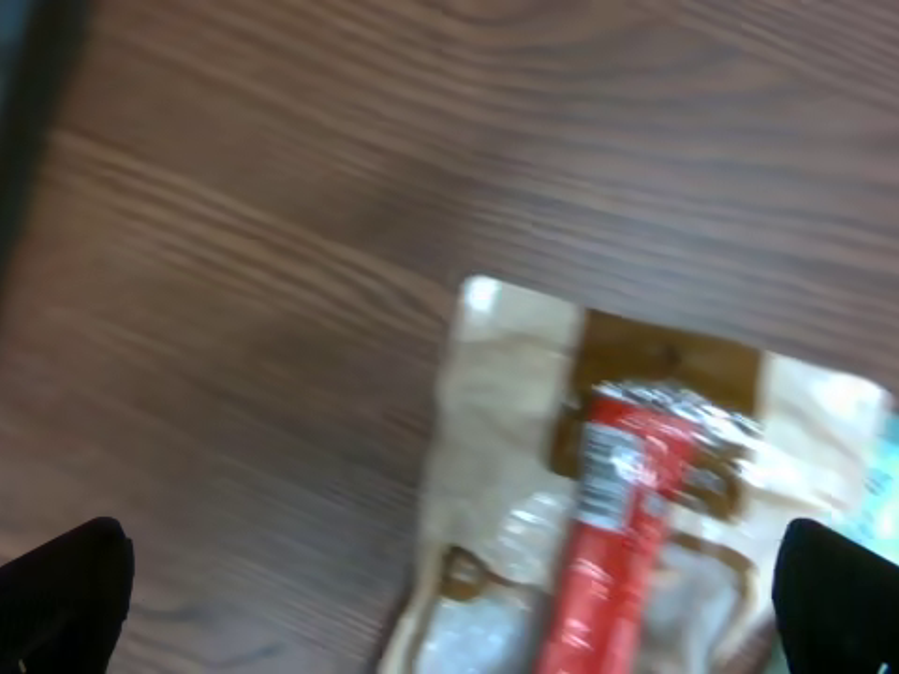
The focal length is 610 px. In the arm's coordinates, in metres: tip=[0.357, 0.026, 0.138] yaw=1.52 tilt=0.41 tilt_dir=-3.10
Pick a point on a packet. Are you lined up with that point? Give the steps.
Packet: at (540, 347)
Spot straight below the gripper: (456, 407)
Error right in the image ~ 0.033 m
Error up in the image ~ 0.024 m
Image right, in the arm's axes = (cos(yaw), sin(yaw)) = (cos(1.52), sin(1.52)) = (0.051, 0.999)
Image up, in the arm's axes = (-sin(yaw), cos(yaw)) = (-0.999, 0.051)
Move = error right * image right + error up * image up = 0.033 * (0.051, 0.999) + 0.024 * (-0.999, 0.051) = (-0.022, 0.034) m
Goal = tip + move = (0.357, 0.026) + (-0.022, 0.034) = (0.335, 0.060) m
Distance to move = sqrt((-0.022)**2 + 0.034**2) = 0.040 m
Lined up (within 0.02 m)? 0.040 >= 0.02, so no
